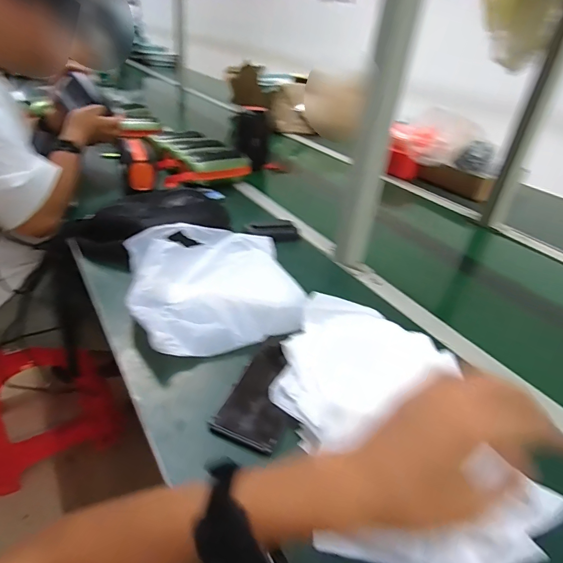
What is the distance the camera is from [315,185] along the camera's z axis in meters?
1.48

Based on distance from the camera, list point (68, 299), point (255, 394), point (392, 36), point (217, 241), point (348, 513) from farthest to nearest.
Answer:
point (68, 299), point (217, 241), point (392, 36), point (255, 394), point (348, 513)

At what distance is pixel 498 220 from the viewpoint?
95.0 centimetres

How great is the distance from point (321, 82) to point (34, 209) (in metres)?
1.03

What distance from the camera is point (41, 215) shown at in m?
0.74

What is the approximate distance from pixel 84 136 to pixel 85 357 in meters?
0.57

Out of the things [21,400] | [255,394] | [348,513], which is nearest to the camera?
[348,513]

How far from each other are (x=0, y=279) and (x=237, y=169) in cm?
58.1

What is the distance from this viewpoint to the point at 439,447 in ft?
0.80

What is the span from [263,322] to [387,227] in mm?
453

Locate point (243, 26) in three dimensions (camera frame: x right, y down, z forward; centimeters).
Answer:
(-22.5, -149.4, 230.2)

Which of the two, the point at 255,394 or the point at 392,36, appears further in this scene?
the point at 392,36

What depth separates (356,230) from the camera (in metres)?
0.68

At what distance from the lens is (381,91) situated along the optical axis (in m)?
0.57

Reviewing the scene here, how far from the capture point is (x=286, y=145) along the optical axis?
1685mm

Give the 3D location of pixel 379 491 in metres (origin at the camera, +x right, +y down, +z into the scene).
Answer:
(0.060, 0.130, 0.245)

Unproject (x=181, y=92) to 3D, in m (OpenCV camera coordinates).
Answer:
(-0.618, -1.173, 2.430)

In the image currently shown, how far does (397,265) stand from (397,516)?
697mm

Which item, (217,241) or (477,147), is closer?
(217,241)

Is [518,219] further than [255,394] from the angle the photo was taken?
Yes

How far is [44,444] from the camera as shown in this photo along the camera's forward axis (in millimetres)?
1129

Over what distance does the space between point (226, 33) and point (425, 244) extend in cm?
203.0

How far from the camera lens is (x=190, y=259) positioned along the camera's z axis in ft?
1.96
